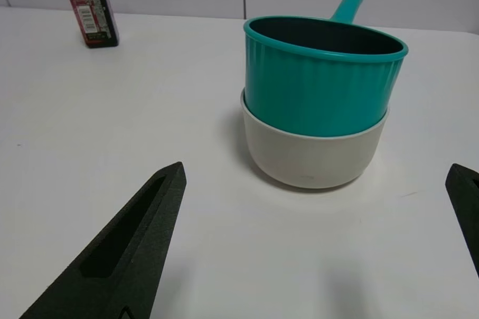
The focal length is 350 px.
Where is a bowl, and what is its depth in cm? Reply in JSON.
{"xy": [308, 156], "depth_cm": 22.9}
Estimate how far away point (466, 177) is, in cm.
11.5
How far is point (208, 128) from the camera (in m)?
0.33
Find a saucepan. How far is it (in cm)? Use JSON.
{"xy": [319, 87], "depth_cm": 20.0}
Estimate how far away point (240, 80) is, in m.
0.41
